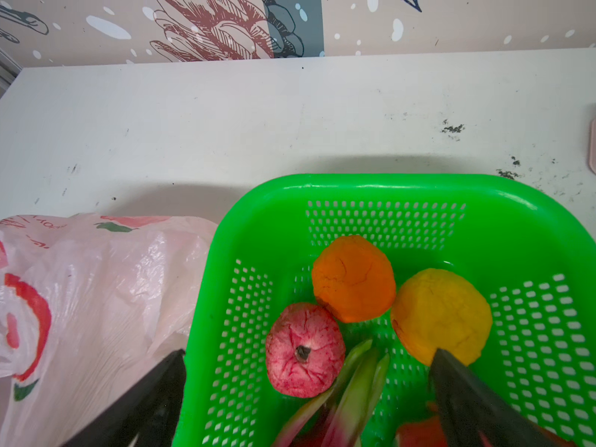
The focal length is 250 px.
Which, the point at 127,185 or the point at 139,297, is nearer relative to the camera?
the point at 139,297

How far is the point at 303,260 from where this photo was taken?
10.57 inches

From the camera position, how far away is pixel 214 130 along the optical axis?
378mm

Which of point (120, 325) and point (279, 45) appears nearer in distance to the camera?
point (120, 325)

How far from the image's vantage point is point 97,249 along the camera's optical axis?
6.40 inches

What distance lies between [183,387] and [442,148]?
0.343 metres

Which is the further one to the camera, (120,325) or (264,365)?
(264,365)

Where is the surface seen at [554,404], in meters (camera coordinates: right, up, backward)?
(0.176, -0.116, -0.164)

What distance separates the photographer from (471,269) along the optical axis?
238 mm

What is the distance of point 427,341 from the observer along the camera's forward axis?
18.0cm

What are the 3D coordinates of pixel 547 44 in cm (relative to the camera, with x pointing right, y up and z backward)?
(37.1, 24.8, -34.8)

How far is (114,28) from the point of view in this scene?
17.24 inches

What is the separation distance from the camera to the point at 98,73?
1.552 ft

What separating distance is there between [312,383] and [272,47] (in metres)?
0.458

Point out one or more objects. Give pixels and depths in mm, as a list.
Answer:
- green basket (379, 185): 194 mm
- pink plastic bag (88, 294): 157 mm
- bumpy pink-red fruit (304, 350): 186 mm

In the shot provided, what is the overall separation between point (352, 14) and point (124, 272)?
42.2 centimetres

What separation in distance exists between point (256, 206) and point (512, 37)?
452 millimetres

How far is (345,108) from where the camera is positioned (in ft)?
1.168
